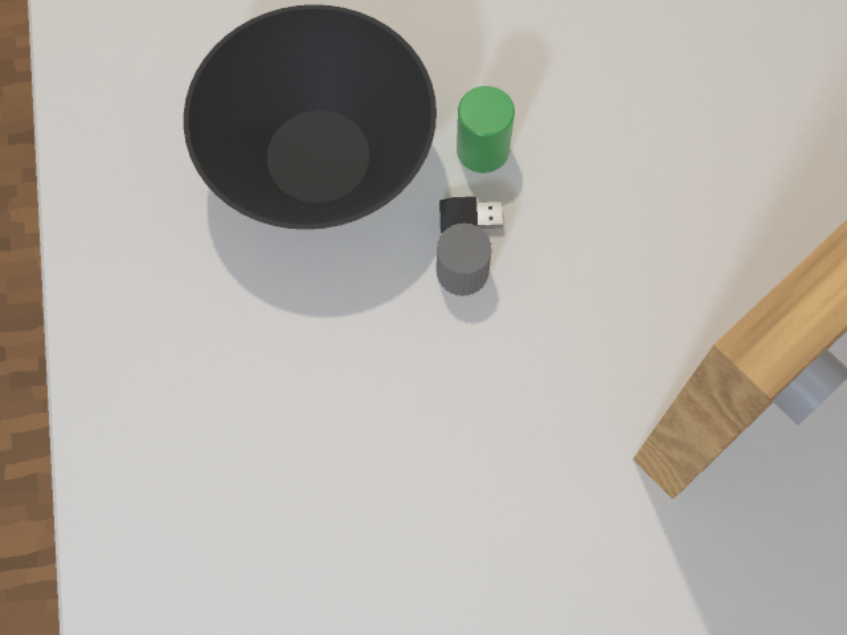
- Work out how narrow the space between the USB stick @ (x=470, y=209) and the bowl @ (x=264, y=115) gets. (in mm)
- Roughly 27 millimetres.
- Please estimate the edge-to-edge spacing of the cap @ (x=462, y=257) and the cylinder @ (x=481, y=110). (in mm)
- Roughly 39 millimetres.
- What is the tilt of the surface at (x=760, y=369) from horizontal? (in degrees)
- Roughly 0 deg.
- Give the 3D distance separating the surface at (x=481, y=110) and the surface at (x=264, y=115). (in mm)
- Roughly 105 millimetres.
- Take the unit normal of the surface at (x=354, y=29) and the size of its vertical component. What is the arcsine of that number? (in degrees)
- Roughly 29 deg.
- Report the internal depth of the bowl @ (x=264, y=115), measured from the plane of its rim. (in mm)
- Roughly 41 millimetres.
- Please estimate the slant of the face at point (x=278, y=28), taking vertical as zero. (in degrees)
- Roughly 28 deg.
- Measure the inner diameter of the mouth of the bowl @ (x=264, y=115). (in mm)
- Roughly 107 millimetres.
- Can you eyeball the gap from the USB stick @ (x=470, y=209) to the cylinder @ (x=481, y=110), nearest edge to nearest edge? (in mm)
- Roughly 16 millimetres.
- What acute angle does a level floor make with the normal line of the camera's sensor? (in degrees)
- Roughly 71 deg.
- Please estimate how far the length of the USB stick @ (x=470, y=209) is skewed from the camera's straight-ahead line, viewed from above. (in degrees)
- Roughly 89 deg.
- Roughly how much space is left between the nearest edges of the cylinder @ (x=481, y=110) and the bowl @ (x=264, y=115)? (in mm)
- Roughly 13 millimetres.
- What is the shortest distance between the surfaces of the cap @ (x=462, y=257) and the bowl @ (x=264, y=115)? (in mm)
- Roughly 27 millimetres.
